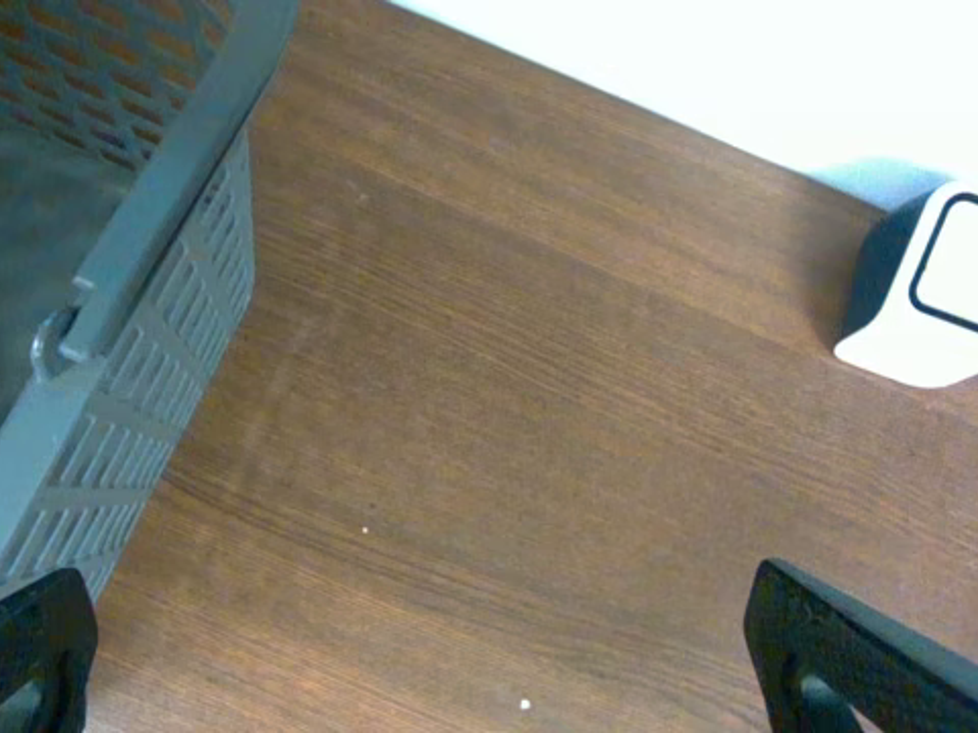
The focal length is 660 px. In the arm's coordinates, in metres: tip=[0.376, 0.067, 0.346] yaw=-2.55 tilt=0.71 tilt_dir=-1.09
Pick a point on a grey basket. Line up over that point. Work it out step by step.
Grey basket: at (127, 80)
Where the gripper would land: (368, 550)
Error right in the picture ≈ -0.146 m
Error up in the picture ≈ 0.255 m
Picture right, in the arm's axes = (cos(yaw), sin(yaw)) = (cos(-2.55), sin(-2.55)) = (-0.830, -0.558)
Picture up, in the arm's axes = (-sin(yaw), cos(yaw)) = (0.558, -0.830)
Move = error right · picture right + error up · picture up = -0.146 · (-0.830, -0.558) + 0.255 · (0.558, -0.830) = (0.263, -0.130) m
Goal = tip + move = (0.376, 0.067) + (0.263, -0.130) = (0.639, -0.063) m
Length of the move = √(0.263² + (-0.130)²) = 0.293 m
Lined up already (within 0.02 m)? 0.293 ≥ 0.02, so no
